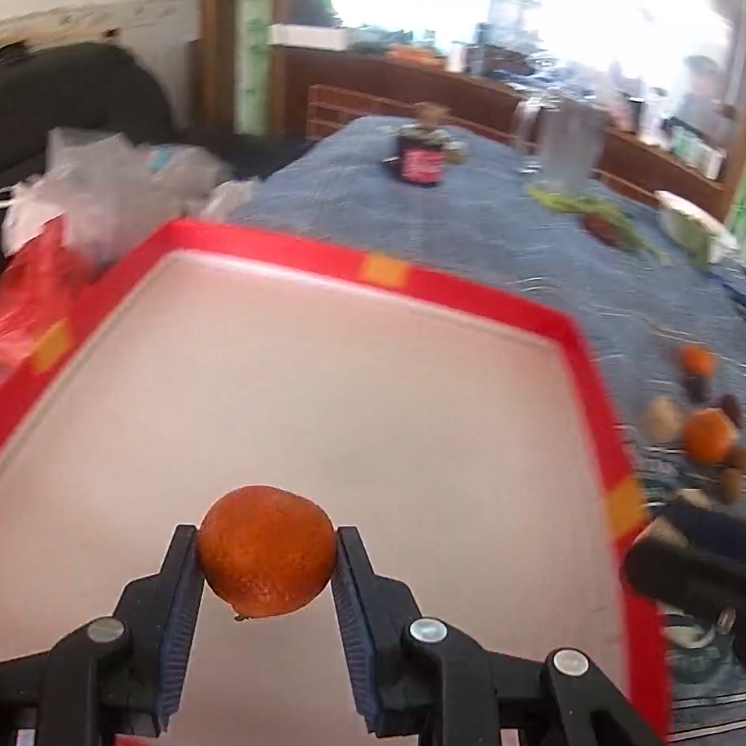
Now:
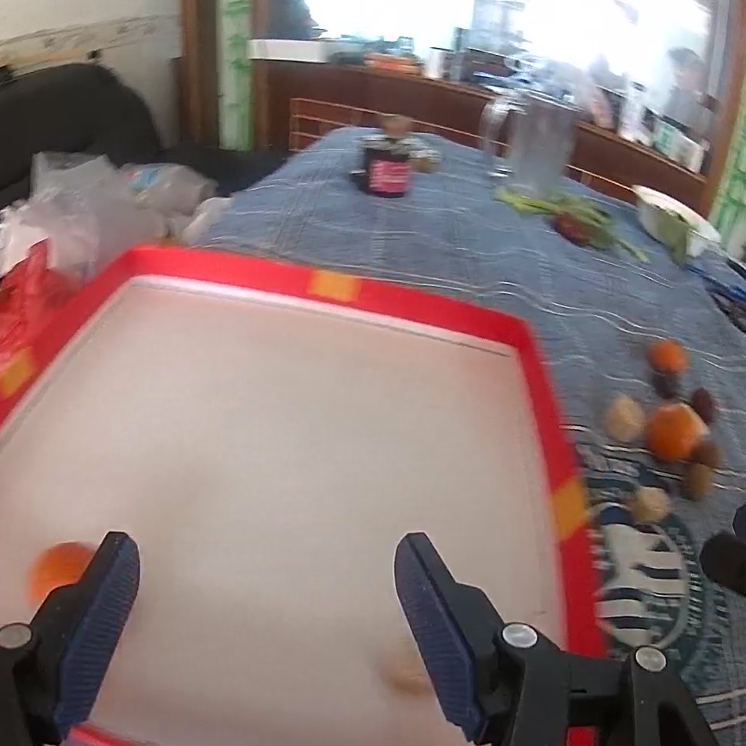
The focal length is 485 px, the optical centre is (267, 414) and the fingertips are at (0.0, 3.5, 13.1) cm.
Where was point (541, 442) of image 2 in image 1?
[594, 440]
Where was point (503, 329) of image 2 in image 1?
[550, 324]
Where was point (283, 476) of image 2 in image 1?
[338, 467]
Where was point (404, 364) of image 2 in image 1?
[455, 354]
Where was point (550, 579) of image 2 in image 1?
[607, 578]
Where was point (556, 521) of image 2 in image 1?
[612, 521]
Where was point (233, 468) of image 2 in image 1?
[286, 456]
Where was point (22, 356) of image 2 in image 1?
[57, 331]
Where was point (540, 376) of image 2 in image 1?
[589, 373]
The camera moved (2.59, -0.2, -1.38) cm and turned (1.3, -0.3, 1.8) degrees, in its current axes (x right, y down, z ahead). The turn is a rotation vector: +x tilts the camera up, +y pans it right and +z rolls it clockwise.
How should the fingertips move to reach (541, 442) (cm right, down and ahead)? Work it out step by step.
In image 1: (594, 440)
Lens distortion: too large to triangulate
Depth ≈ 21.6 cm
Right of the camera ≈ 13.8 cm
Down from the camera ≈ 1.4 cm
From the fingertips = (right, down, depth) - fingertips = (13.8, 1.4, 21.6) - (0.0, 3.5, 13.1) = (13.8, -2.1, 8.5) cm
If I closed now, would that point be between the fingertips? no
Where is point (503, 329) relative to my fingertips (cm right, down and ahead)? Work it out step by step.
In image 1: (550, 324)
Lens distortion: too large to triangulate
Depth ≈ 26.9 cm
Right of the camera ≈ 14.5 cm
Down from the camera ≈ -5.2 cm
From the fingertips = (right, down, depth) - fingertips = (14.5, -5.2, 26.9) - (0.0, 3.5, 13.1) = (14.5, -8.7, 13.8) cm
If I closed now, would that point be between the fingertips? no
